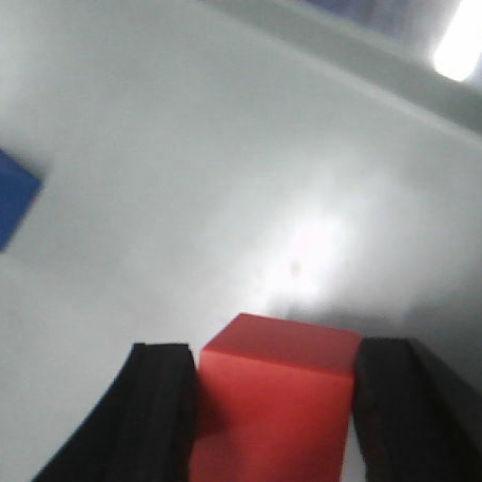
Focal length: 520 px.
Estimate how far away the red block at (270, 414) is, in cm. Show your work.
Real size ≈ 3.1 cm
Opposite edges: (200, 404), (347, 425)
Size in pixels = √((347 − 200)² + (425 − 404)²) = 148 px
Depth = focal length × real size / size in pixels = 520 × 3.1 / 148 = 10.9 cm
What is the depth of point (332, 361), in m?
0.11
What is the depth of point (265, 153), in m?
0.20
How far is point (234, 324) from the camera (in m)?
0.13
